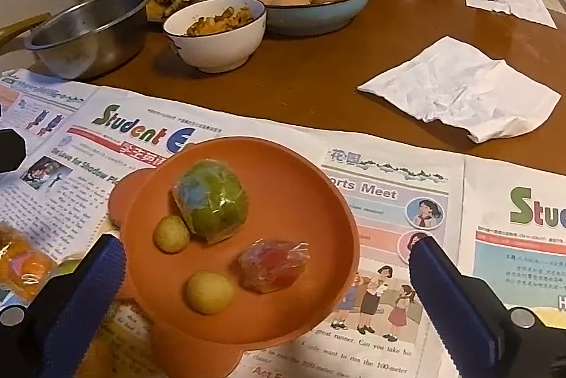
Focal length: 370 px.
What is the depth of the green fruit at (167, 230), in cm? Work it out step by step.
True span: about 2.3 cm
Endpoints: (161, 219), (179, 251)
Span in the image = sqrt((179 - 161)^2 + (251 - 219)^2) = 37 px
Distance = focal length * true span / span in the image = 370 * 2.3 / 37 = 23.0 cm
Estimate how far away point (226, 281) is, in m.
0.182
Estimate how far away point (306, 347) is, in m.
0.170
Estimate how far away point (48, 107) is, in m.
0.392
